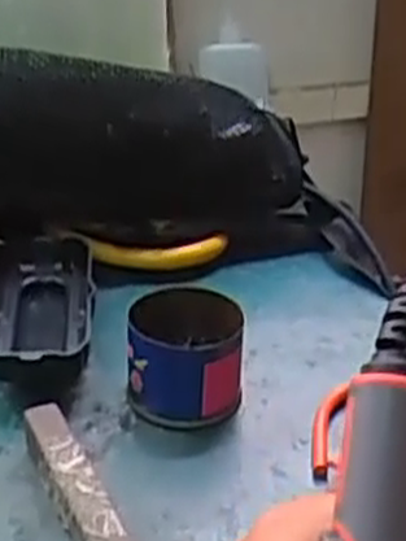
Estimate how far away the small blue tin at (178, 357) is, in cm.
45.4
